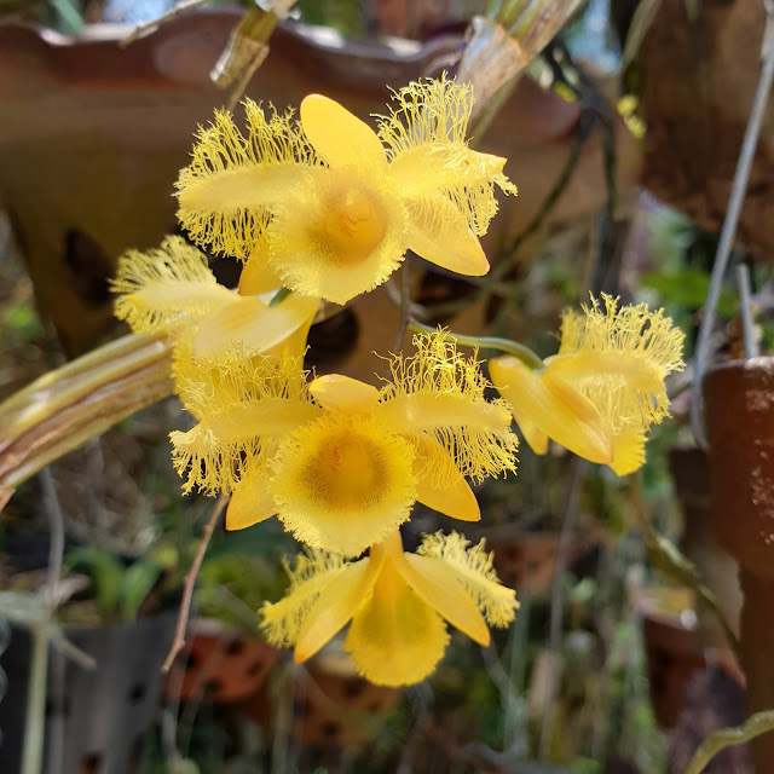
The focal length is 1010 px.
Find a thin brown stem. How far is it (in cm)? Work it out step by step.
Location: (191, 582)
Edge pixels: (166, 671), (221, 495)
Span in the image = sqrt((221 - 166)^2 + (671 - 495)^2) = 184 px
Physical span ≈ 2.7 cm
Distance = focal length * physical span / span in the image = 1010 * 2.7 / 184 = 14.8 cm
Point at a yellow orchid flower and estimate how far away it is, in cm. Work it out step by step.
Location: (342, 443)
Edge pixels: (173, 445), (514, 443)
Span in the image = sqrt((514 - 173)^2 + (445 - 443)^2) = 341 px
Physical span ≈ 4.4 cm
Distance = focal length * physical span / span in the image = 1010 * 4.4 / 341 = 13.0 cm
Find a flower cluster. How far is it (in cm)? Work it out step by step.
Location: (351, 426)
Edge pixels: (273, 111), (481, 643)
Span in the image = sqrt((481 - 273)^2 + (643 - 111)^2) = 571 px
Physical span ≈ 7.4 cm
Distance = focal length * physical span / span in the image = 1010 * 7.4 / 571 = 13.1 cm
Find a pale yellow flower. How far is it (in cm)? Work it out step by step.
Location: (344, 191)
Edge pixels: (182, 203), (506, 179)
Span in the image = sqrt((506 - 182)^2 + (203 - 179)^2) = 325 px
Physical span ≈ 4.1 cm
Distance = focal length * physical span / span in the image = 1010 * 4.1 / 325 = 12.7 cm
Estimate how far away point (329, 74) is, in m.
0.168
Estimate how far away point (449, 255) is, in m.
0.128
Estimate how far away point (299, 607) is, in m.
0.153
